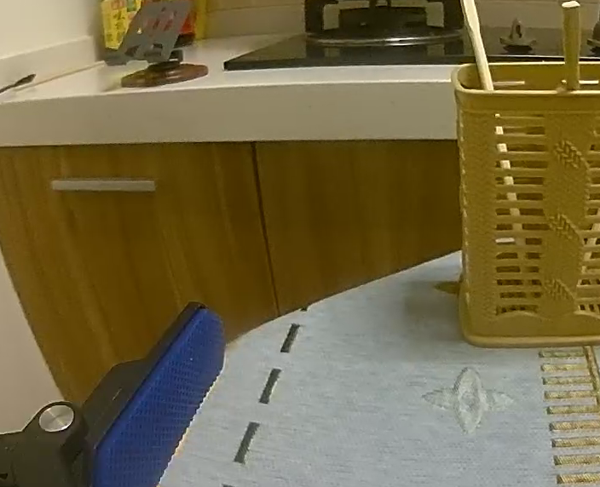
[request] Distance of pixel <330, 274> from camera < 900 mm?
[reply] Yes
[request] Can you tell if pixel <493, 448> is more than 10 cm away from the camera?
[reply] Yes
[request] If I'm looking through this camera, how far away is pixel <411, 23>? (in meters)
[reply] 0.637 m
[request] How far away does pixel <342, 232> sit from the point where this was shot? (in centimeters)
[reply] 49.2 cm
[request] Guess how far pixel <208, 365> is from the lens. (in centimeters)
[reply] 11.4 cm
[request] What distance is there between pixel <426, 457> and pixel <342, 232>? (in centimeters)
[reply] 29.4 cm
